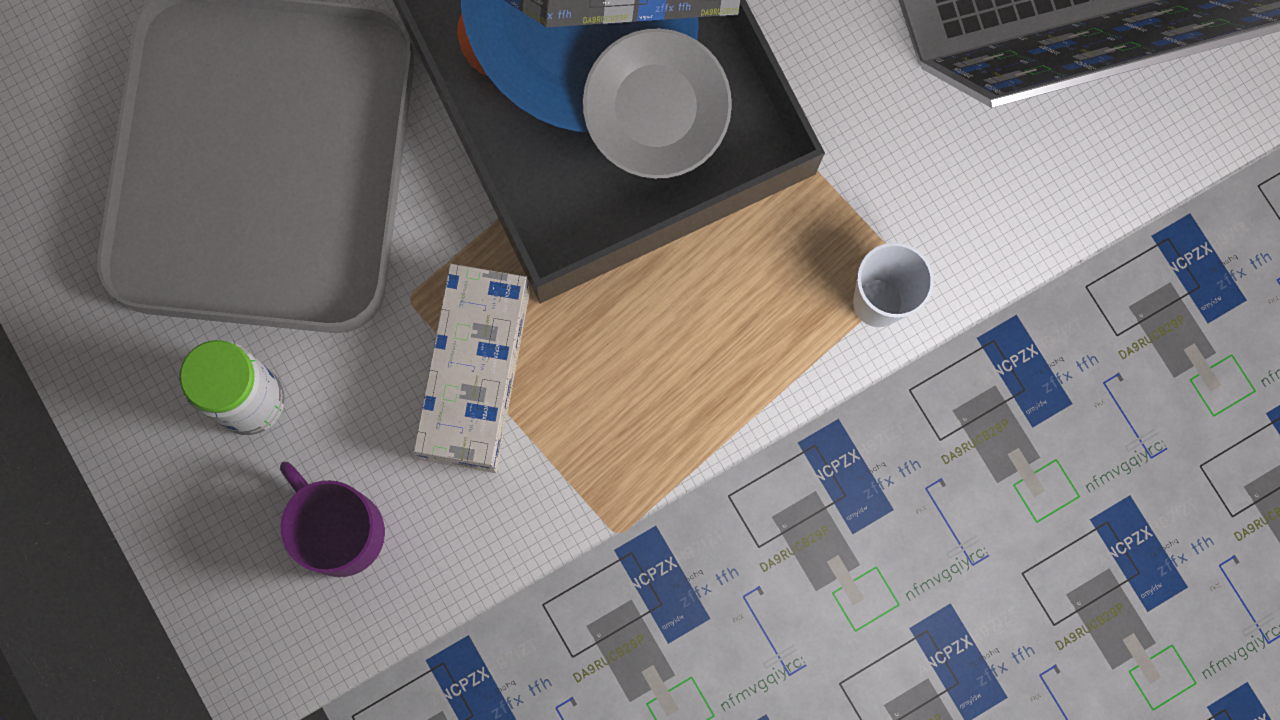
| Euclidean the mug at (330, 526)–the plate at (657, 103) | 0.5 metres |
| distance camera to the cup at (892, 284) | 1.7 metres |
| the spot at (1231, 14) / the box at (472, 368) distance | 0.8 metres |
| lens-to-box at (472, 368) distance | 1.6 metres |
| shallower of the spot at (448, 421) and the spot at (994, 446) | The spot at (448, 421) |
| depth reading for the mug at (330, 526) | 1.6 metres |
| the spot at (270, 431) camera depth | 1.7 metres |
